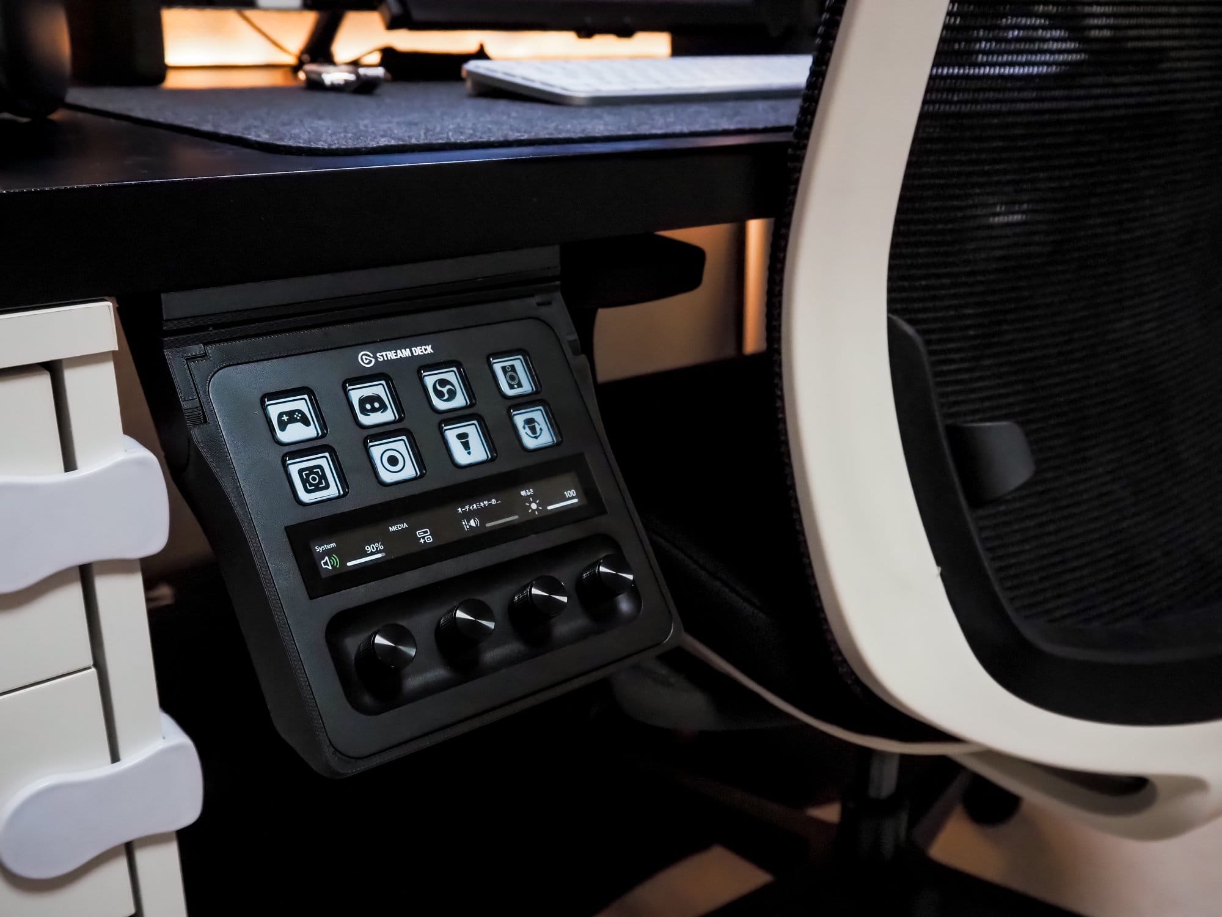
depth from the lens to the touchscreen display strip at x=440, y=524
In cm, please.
Around 52.4 centimeters.
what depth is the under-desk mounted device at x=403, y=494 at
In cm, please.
Around 51.9 centimeters.
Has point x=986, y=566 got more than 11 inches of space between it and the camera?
yep
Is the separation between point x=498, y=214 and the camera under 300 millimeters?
nope
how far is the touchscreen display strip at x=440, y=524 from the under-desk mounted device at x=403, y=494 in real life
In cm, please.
Just about 1.7 centimeters.
